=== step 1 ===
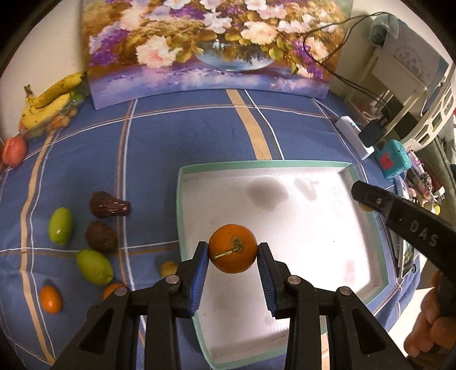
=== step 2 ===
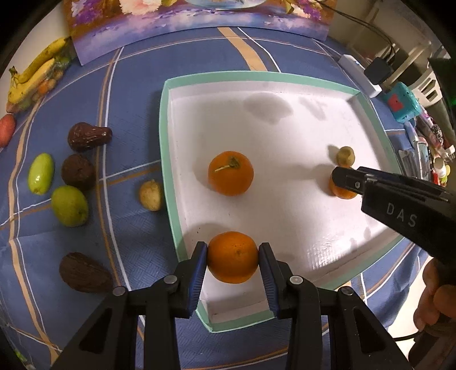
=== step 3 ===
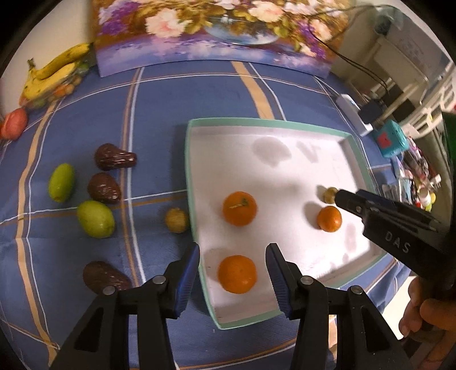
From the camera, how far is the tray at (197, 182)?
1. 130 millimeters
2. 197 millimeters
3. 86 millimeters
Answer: 2. 197 millimeters
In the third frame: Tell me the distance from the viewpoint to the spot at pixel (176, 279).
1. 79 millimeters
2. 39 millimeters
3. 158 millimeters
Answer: 1. 79 millimeters
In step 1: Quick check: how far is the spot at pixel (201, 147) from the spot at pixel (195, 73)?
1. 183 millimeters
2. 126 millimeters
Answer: 1. 183 millimeters
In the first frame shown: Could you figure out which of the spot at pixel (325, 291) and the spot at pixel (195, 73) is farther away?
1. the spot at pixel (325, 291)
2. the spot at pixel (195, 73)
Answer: 2. the spot at pixel (195, 73)
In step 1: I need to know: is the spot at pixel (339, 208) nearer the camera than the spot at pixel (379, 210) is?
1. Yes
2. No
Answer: 2. No
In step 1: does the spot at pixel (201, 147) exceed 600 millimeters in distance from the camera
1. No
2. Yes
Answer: 1. No
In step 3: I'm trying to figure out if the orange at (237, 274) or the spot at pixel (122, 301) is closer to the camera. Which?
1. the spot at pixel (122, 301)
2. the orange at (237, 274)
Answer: 1. the spot at pixel (122, 301)
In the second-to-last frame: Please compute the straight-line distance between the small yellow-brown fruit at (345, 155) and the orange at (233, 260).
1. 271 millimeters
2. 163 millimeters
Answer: 2. 163 millimeters
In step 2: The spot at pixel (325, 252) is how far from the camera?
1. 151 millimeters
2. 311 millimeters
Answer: 1. 151 millimeters
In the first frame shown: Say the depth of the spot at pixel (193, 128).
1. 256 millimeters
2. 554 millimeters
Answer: 1. 256 millimeters
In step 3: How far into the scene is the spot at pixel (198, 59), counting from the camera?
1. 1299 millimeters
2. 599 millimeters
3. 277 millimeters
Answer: 3. 277 millimeters
